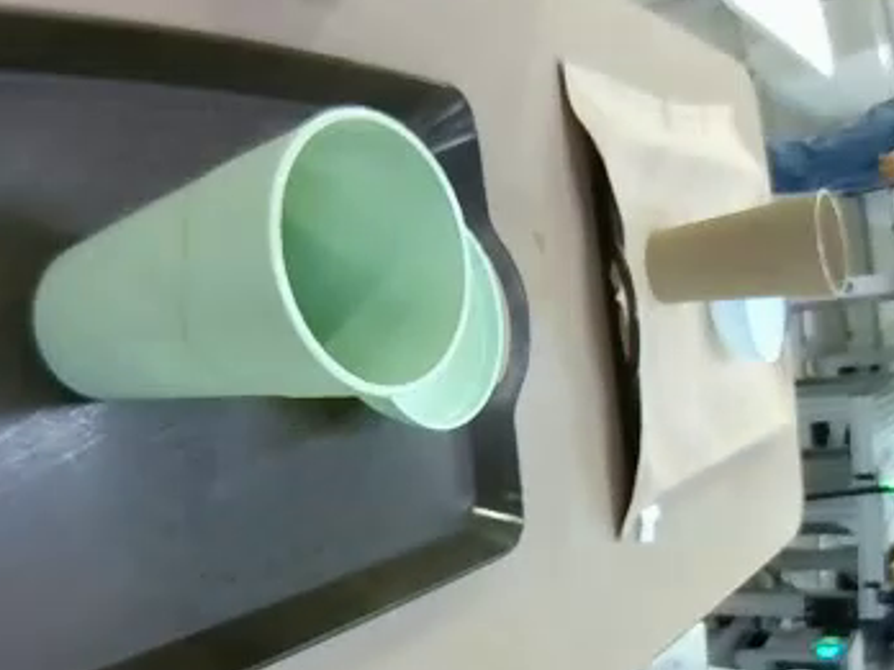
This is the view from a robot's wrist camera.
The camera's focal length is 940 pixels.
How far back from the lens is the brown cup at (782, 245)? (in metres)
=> That's 0.699 m.
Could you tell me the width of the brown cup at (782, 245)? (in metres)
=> Approximately 0.070 m.
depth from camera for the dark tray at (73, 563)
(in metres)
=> The depth is 0.352 m.
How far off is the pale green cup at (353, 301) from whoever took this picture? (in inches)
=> Its depth is about 12.9 in.
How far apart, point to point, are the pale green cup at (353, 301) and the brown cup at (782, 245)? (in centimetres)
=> Around 47.6 cm, point to point.
